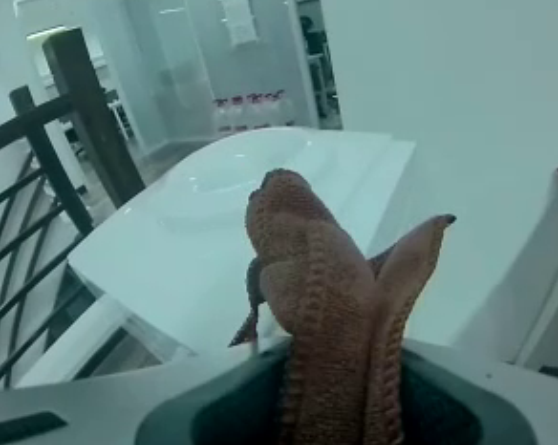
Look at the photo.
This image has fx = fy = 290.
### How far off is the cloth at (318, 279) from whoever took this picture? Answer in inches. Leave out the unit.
3.5

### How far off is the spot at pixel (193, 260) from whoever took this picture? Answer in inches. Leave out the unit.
7.1

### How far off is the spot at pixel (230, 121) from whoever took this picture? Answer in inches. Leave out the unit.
121.7

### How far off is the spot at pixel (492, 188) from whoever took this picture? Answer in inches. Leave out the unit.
15.3

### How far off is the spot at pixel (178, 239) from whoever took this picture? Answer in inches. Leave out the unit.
8.0

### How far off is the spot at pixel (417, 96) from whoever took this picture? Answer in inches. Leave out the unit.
14.7

